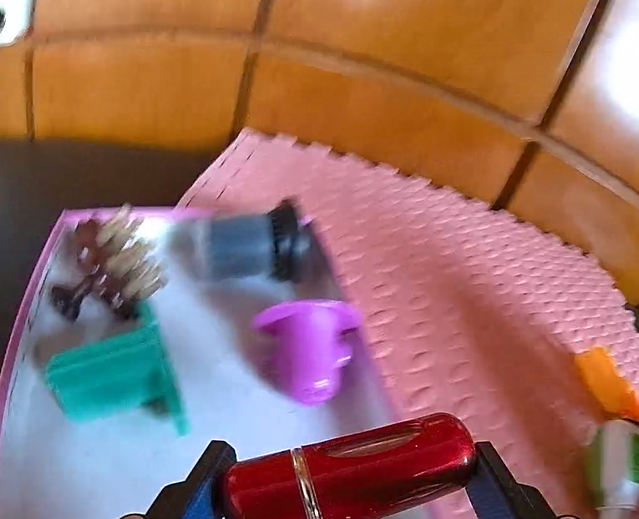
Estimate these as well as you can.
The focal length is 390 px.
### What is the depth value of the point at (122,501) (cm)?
The depth of the point at (122,501) is 13.1 centimetres.

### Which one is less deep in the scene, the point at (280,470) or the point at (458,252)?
Between the point at (280,470) and the point at (458,252), the lens is nearest to the point at (280,470).

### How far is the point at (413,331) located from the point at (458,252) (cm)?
Measured point to point, the point at (413,331) and the point at (458,252) are 14.7 centimetres apart.

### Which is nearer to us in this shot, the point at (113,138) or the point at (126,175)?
Between the point at (113,138) and the point at (126,175), the lens is nearest to the point at (126,175).

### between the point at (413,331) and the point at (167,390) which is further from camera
For the point at (413,331) versus the point at (167,390), the deeper object is the point at (413,331).

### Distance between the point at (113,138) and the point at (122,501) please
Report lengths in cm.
The point at (113,138) and the point at (122,501) sit about 53.9 centimetres from each other.

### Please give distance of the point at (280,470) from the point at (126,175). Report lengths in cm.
The point at (280,470) and the point at (126,175) sit about 42.6 centimetres from each other.

